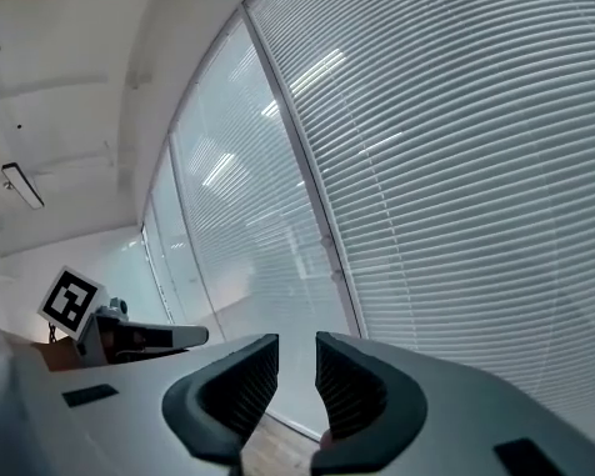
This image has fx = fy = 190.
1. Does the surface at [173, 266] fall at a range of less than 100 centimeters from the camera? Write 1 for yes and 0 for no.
0
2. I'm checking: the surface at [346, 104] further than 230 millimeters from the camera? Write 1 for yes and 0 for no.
1
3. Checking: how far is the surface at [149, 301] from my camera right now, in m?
3.104
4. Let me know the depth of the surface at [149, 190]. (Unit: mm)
2081
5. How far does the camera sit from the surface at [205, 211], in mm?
1031
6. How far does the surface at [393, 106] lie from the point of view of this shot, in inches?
14.7
